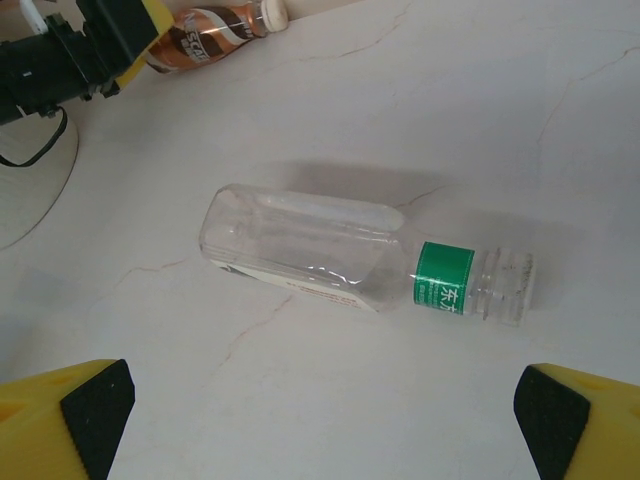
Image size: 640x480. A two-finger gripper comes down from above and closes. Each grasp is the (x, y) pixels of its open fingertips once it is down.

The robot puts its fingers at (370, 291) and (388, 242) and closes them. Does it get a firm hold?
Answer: No

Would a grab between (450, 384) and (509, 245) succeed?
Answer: No

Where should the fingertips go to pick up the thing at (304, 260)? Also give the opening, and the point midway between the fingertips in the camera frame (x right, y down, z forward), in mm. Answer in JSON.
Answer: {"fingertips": [[285, 308], [337, 196]], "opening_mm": 86, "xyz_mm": [-4, 8, 271]}

